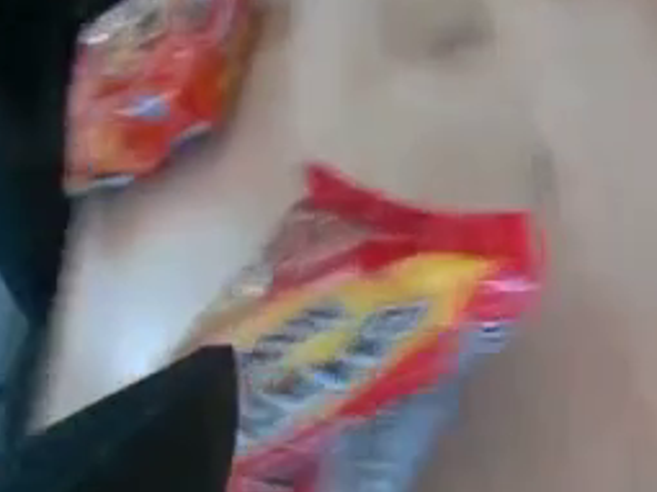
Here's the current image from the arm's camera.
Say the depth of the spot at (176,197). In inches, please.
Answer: 15.3
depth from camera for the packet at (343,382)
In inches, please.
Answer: 7.1
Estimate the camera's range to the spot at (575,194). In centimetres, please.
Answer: 23.4
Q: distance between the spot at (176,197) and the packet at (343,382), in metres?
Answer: 0.225
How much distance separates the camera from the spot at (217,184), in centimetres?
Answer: 37.0
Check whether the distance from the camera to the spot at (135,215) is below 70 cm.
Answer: Yep.
